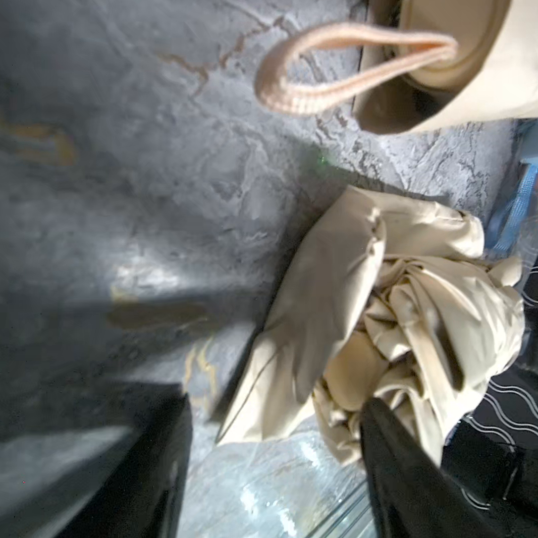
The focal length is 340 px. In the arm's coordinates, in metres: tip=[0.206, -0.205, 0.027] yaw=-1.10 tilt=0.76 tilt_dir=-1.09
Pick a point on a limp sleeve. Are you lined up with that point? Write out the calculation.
Limp sleeve: pixel (297, 329)
Spot straight below the gripper: (245, 387)
Error right in the picture ≈ 0.014 m
Error up in the picture ≈ 0.017 m
Picture right, in the arm's axes = (cos(yaw), sin(yaw)) = (cos(-1.10), sin(-1.10)) = (0.454, -0.891)
Picture up, in the arm's axes = (-sin(yaw), cos(yaw)) = (0.891, 0.454)
Move = error right × picture right + error up × picture up = 0.014 × (0.454, -0.891) + 0.017 × (0.891, 0.454) = (0.022, -0.005) m
Target = tip + move = (0.206, -0.205) + (0.022, -0.005) = (0.228, -0.210) m
Distance to move = √(0.022² + (-0.005)²) = 0.023 m
Lined up (within 0.02 m)? 0.023 ≥ 0.02, so no
